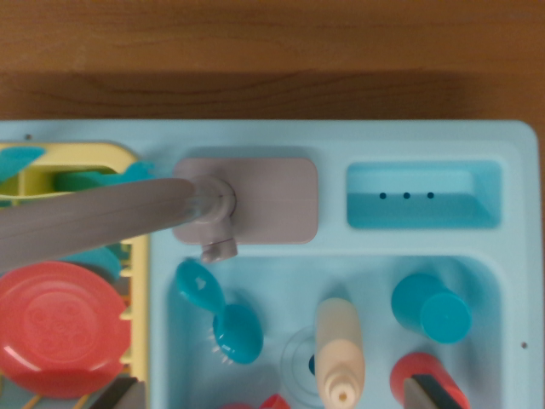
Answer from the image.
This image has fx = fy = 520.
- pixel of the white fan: can't see any white fan
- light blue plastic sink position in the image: [490, 281]
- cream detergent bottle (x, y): [340, 345]
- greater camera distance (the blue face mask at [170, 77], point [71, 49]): blue face mask not visible
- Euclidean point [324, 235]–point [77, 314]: 17 centimetres
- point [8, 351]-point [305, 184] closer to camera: point [305, 184]
